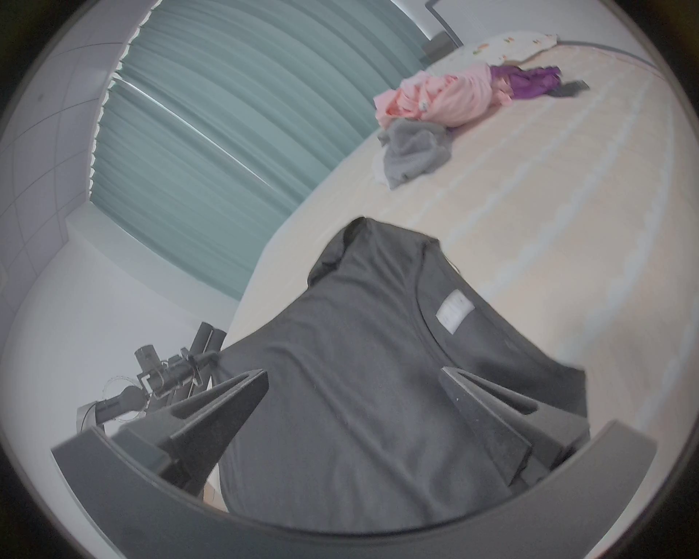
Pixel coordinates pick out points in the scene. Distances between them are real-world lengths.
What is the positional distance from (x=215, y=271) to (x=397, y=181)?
2389 mm

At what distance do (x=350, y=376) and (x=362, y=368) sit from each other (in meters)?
0.017

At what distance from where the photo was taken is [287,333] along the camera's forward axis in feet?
1.131

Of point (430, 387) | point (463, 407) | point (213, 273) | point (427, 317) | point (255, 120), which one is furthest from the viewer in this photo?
point (213, 273)

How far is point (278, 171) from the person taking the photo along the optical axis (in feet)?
4.338

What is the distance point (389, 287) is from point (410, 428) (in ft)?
0.484

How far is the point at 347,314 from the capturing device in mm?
249

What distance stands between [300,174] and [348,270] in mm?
1401

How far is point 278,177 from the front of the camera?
1355 mm

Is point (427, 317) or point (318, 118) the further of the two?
point (318, 118)

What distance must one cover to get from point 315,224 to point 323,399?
546 millimetres

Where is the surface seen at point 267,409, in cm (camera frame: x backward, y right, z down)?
(-26.2, -13.7, 21.7)

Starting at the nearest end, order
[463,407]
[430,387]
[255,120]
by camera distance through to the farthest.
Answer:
[463,407] → [430,387] → [255,120]

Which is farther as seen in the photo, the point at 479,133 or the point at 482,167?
the point at 479,133

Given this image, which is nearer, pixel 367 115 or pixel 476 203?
pixel 476 203

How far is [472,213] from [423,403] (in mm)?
200

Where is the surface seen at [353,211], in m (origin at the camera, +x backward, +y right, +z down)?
(-0.429, 0.010, -0.160)

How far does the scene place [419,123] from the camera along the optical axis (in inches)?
10.52

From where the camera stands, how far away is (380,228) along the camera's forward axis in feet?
0.913

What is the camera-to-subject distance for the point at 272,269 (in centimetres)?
74.7

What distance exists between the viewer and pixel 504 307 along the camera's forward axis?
120 millimetres

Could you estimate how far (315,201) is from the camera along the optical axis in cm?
89.3

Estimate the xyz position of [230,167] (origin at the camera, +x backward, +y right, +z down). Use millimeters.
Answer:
(-1239, -972, -922)
